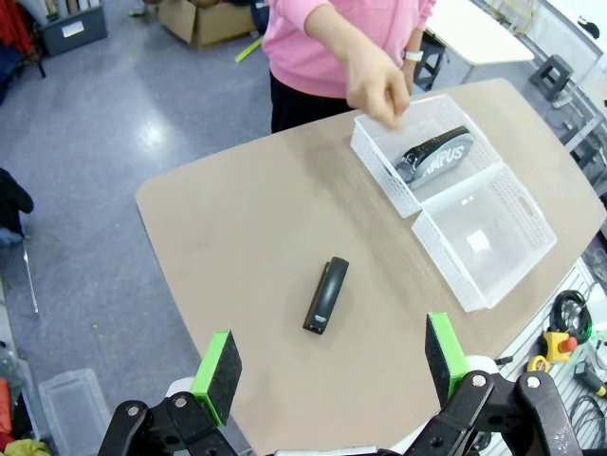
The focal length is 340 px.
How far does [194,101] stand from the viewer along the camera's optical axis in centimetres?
186.2

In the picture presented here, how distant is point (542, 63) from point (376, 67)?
4.123 meters

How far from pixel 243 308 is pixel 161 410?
43.3cm

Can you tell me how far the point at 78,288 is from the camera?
4.234 ft

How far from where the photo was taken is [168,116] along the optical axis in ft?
5.864

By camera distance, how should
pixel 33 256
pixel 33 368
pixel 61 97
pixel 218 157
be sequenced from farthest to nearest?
pixel 61 97
pixel 33 256
pixel 33 368
pixel 218 157

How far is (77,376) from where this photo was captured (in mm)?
1124

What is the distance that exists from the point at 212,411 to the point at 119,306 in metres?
1.443

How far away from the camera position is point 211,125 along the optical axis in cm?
179.9

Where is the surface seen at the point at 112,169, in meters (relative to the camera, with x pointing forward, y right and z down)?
(1.576, -1.001, -0.333)

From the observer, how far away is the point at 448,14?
115.1 centimetres

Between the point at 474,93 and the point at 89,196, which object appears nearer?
the point at 474,93

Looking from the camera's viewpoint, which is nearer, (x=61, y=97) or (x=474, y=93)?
(x=474, y=93)

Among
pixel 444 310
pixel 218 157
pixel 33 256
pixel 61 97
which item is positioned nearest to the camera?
pixel 444 310

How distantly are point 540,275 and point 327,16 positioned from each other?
694mm

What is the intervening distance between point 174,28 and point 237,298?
228.5 centimetres

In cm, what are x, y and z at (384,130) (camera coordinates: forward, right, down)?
(70.8, 17.1, -22.2)

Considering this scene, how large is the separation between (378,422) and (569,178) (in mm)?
916

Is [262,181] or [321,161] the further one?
[321,161]

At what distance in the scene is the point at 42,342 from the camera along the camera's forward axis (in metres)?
1.149

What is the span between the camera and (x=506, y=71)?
2.834 metres

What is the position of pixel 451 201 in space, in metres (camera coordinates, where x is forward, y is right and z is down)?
(0.654, 0.297, -0.064)

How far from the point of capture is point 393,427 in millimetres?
475
